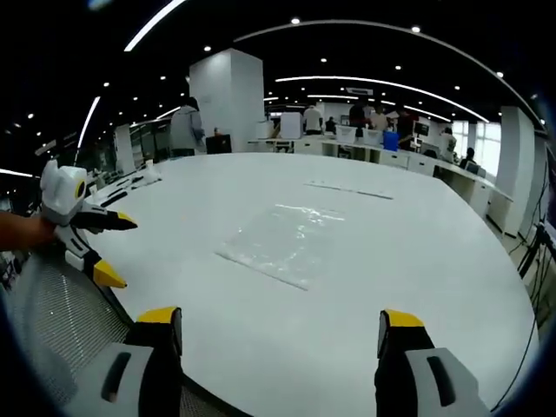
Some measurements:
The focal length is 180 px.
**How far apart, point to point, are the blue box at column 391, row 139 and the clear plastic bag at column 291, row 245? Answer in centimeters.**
Estimated: 250.3 cm.

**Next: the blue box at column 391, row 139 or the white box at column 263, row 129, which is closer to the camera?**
That's the blue box.

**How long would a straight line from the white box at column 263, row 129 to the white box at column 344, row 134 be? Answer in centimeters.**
My estimate is 115.8 cm.

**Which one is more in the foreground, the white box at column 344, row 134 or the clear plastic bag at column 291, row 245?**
The nearer one is the clear plastic bag.

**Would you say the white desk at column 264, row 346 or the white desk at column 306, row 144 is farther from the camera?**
Looks like the white desk at column 306, row 144.

